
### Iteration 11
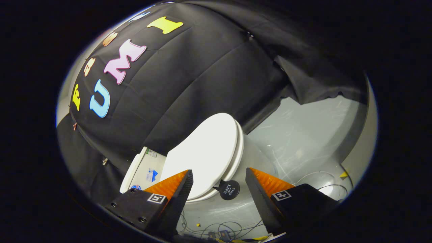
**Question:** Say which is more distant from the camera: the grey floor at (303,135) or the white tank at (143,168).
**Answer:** The grey floor.

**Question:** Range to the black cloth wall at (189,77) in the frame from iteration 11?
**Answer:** Roughly 618 mm.

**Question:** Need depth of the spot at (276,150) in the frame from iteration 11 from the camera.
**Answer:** The depth is 565 mm.


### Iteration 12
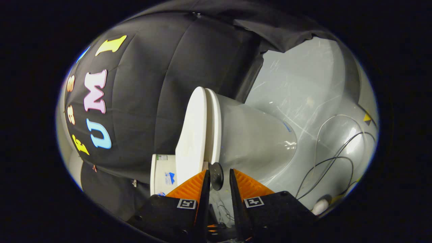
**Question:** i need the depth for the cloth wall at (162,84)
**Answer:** Close to 570 mm.

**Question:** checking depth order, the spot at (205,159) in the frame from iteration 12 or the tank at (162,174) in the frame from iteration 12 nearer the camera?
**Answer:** the spot at (205,159) in the frame from iteration 12

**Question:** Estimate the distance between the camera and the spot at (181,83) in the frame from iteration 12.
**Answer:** The depth is 608 mm.

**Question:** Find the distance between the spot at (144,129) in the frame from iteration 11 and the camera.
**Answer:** Around 701 mm.

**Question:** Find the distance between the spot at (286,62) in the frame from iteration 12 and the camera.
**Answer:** Close to 450 mm.

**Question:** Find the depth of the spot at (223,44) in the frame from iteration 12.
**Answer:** Roughly 524 mm.

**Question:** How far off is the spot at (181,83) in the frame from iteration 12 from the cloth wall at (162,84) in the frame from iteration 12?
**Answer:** Roughly 121 mm in a straight line.

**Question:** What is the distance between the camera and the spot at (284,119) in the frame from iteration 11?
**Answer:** Estimated at 667 mm.

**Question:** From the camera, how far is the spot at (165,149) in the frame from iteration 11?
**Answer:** The spot at (165,149) in the frame from iteration 11 sits about 811 mm away.

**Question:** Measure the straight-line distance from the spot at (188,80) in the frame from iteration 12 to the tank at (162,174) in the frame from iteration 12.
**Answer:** Around 608 mm, point to point.

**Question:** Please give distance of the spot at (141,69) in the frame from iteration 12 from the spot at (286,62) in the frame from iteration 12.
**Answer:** Around 860 mm, point to point.

